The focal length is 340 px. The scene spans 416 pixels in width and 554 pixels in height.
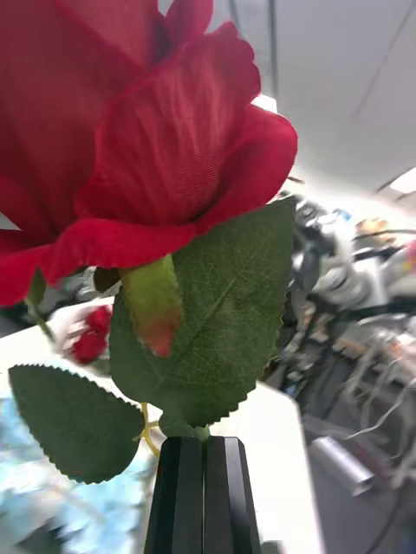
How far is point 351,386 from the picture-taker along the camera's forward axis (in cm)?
364.8

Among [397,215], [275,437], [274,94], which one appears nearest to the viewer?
[275,437]

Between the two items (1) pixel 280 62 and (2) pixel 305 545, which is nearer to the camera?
(2) pixel 305 545

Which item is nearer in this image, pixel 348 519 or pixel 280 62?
pixel 348 519

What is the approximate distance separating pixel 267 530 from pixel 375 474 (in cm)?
242.8

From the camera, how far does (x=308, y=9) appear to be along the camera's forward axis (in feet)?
7.829

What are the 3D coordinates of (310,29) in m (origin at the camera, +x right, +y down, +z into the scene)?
(0.795, -1.886, 2.553)

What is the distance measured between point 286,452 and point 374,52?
289.4 cm

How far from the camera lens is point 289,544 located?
533mm

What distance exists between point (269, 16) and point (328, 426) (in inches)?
129.95

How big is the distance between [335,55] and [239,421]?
299.5 centimetres

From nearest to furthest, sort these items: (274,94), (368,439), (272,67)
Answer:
(368,439), (272,67), (274,94)

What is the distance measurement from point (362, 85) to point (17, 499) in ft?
11.544

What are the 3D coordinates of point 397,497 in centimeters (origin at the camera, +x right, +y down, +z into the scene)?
(129.4, 149.4, 227.4)

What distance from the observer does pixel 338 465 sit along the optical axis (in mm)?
2248

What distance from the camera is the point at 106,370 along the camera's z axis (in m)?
0.740

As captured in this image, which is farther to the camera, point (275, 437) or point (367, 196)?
point (367, 196)

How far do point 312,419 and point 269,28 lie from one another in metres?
3.215

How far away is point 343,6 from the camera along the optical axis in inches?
88.12

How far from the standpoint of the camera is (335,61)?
2.770 m

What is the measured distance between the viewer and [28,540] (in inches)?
14.91

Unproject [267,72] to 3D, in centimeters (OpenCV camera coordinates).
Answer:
(60.5, -203.1, 332.9)

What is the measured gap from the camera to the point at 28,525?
0.394m
